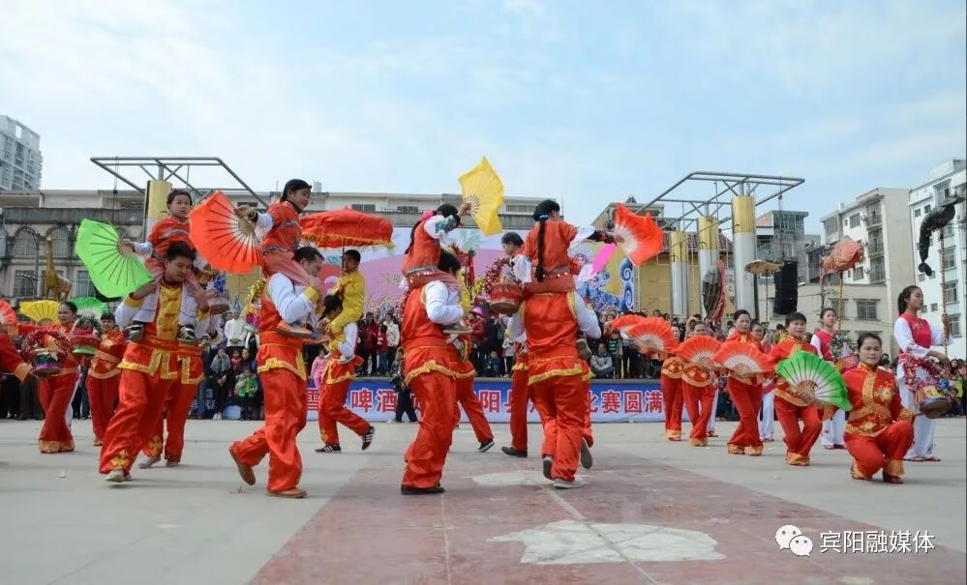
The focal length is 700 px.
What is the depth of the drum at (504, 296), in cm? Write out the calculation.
Endpoints: (489, 297), (523, 297)
Actual size ≈ 23.6 cm
Apparent size = 523 - 489 = 34 px
Distance from the camera = focal length × actual size / apparent size = 700 × 23.6 / 34 = 485.9 cm
